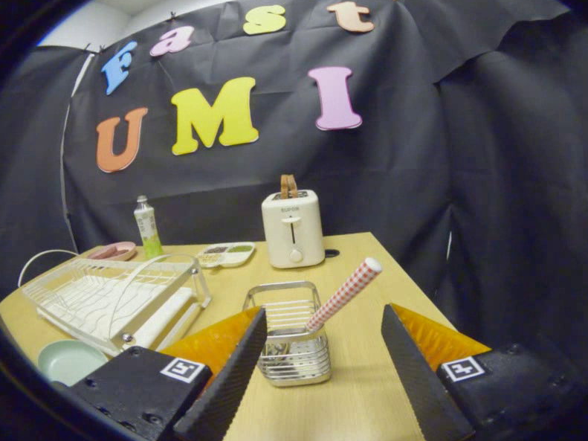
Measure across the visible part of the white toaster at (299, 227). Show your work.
Real span ≈ 11.2 cm
Opposite edges: (265, 232), (320, 225)
Span in the image = √((320 − 265)² + (232 − 225)²) = 55 px
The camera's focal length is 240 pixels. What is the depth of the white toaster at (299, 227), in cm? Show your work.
Depth = focal length × real span ÷ span in the image = 240 × 11.2 ÷ 55 = 48.9 cm
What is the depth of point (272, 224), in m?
0.462
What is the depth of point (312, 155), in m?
0.773
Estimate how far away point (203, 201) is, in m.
0.754
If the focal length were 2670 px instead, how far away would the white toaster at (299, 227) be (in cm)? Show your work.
Depth = focal length × real span ÷ span in the image = 2670 × 11.2 ÷ 55 = 543.7 cm
